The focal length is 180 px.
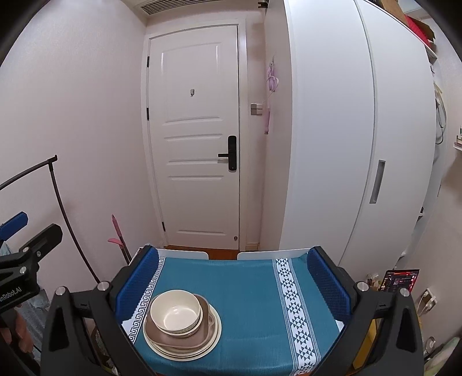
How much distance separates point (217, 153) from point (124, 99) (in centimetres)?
86.2

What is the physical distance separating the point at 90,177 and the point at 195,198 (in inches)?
36.09

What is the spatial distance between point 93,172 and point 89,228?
0.327m

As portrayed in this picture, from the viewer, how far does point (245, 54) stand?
0.999m

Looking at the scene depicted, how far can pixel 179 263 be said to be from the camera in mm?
587

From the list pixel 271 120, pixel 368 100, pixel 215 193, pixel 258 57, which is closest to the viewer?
pixel 368 100

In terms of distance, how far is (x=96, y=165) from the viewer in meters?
0.822

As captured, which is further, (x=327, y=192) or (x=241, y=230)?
(x=241, y=230)

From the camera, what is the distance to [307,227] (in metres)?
0.679

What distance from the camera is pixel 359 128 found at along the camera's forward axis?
1.570 ft

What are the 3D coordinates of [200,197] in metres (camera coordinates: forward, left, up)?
(1.538, 0.270, -0.002)

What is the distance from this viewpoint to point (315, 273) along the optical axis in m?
0.091

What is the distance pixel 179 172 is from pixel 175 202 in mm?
288

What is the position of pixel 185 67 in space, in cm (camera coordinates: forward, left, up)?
(107.2, 35.5, 100.5)

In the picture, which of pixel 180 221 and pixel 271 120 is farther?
pixel 180 221

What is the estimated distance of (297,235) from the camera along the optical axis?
2.297ft

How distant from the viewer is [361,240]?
681mm
